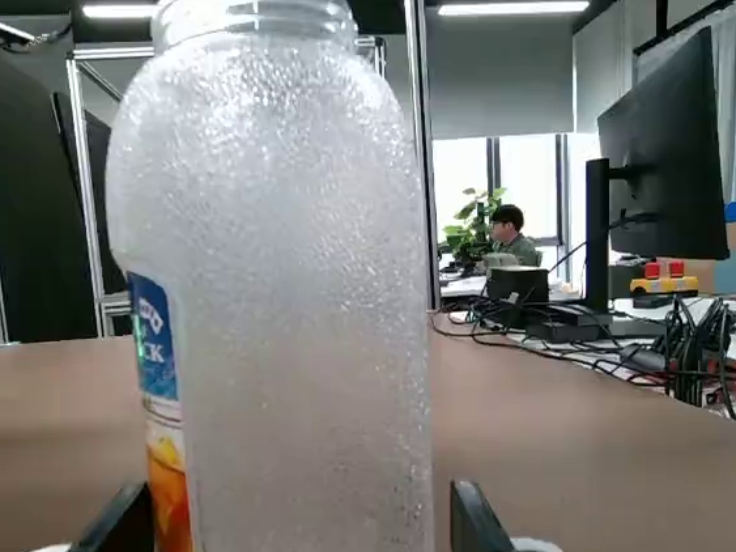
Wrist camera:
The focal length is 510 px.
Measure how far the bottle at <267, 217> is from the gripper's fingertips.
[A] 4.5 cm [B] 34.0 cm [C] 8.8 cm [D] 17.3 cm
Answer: [C]
